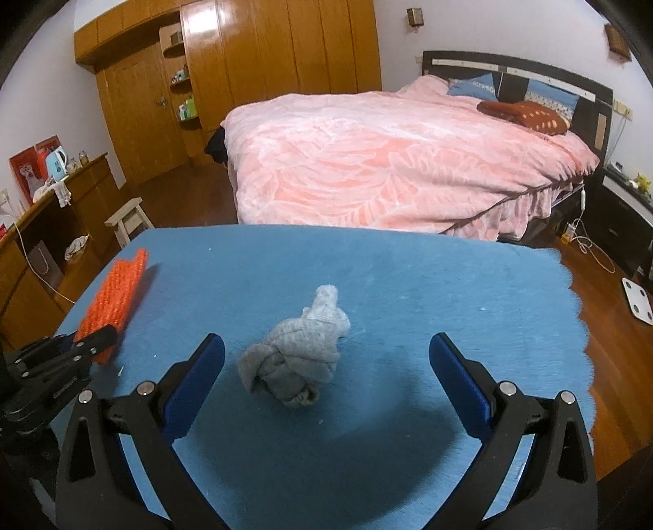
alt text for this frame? A robot gripper reaches over a table with a crumpled cloth on it, in a bedroom with a large bed behind.
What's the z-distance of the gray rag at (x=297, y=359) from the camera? 11cm
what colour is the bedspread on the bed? Pink, with a pale pattern
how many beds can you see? There is one bed.
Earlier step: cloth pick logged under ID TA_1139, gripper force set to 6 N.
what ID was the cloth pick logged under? The cloth pick was logged under TA_1139.
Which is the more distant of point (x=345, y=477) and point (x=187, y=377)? Point (x=345, y=477)
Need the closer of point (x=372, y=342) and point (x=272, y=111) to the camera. Point (x=372, y=342)
